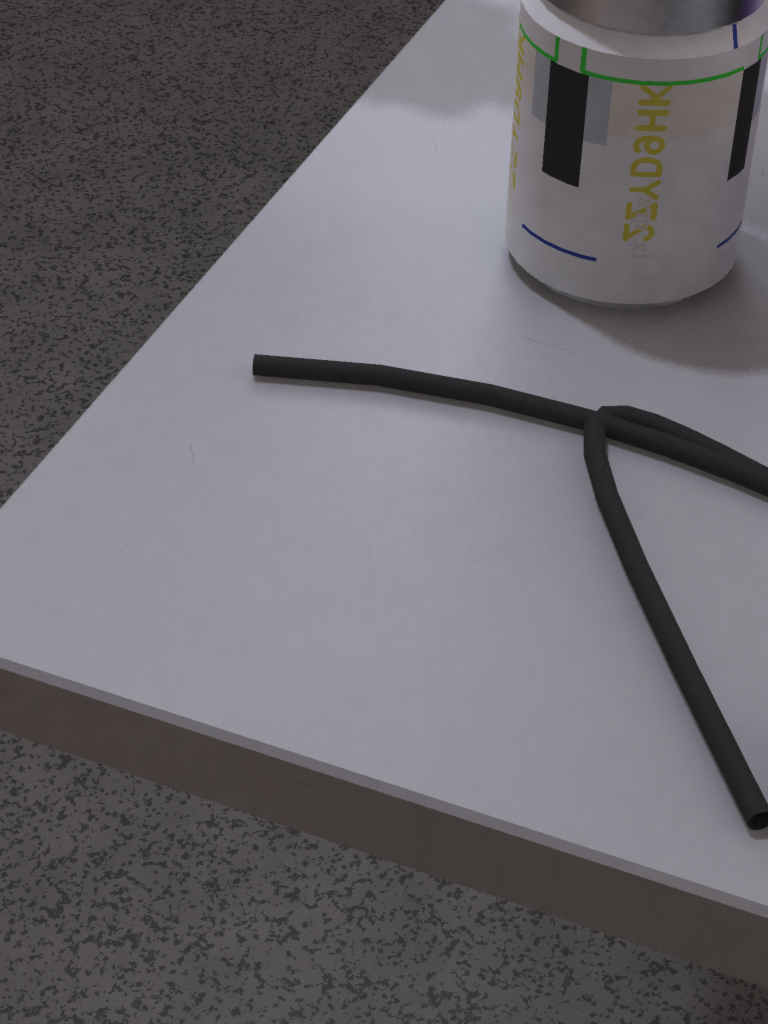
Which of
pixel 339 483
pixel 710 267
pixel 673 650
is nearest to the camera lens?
pixel 673 650

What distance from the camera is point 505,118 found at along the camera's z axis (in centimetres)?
76.1

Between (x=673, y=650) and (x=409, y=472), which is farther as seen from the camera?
(x=409, y=472)

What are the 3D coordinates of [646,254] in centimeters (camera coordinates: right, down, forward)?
(8.6, -8.5, 64.2)

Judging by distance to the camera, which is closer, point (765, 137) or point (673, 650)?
point (673, 650)

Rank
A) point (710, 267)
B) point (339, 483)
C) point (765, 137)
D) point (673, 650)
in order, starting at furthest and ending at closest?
1. point (765, 137)
2. point (710, 267)
3. point (339, 483)
4. point (673, 650)

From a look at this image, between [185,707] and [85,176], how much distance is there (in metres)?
1.706

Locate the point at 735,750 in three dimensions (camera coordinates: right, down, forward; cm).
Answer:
(9.0, 6.1, 50.2)

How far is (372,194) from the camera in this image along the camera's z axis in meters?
0.717

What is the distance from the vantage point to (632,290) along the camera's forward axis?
652 millimetres

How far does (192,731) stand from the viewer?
0.516m

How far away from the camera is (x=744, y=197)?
2.159ft

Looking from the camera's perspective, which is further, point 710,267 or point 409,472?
point 710,267

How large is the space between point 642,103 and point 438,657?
19.2cm

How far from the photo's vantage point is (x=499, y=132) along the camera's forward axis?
2.469 ft

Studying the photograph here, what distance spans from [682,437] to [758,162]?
18.2cm

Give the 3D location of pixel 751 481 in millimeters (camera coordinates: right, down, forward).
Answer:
(110, -9, 587)

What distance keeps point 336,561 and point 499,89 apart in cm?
28.8

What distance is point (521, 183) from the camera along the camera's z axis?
654 mm

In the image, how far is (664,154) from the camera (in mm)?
618

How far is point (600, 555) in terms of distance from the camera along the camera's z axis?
56.8cm

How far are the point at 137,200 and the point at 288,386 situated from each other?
1534mm

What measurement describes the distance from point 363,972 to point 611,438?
2.713 ft
